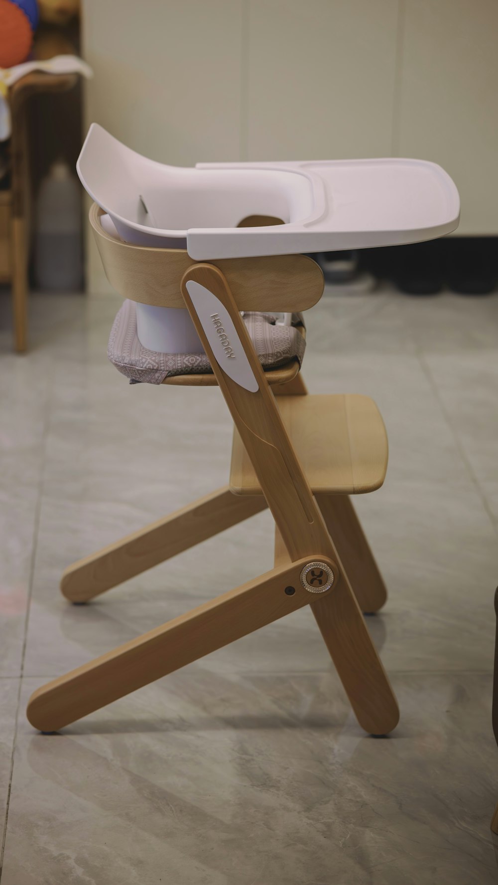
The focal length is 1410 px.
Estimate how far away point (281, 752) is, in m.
2.00
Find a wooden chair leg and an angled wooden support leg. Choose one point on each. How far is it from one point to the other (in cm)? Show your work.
Wooden chair leg: pixel (168, 646), depth ~ 192.4 cm
Angled wooden support leg: pixel (288, 490), depth ~ 185.6 cm
Offset across the image ~ 26.8 cm
Depth offset = 192.4 - 185.6 = 6.8 cm
Total distance = sqrt(offset across the image**2 + depth offset**2) = sqrt(26.8**2 + 6.8**2) = 27.6 cm
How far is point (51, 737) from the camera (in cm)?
201.4
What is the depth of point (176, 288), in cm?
175.5
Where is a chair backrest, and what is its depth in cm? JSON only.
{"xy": [238, 274], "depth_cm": 174.5}
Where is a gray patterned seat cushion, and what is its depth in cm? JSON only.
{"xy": [197, 364], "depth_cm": 184.4}
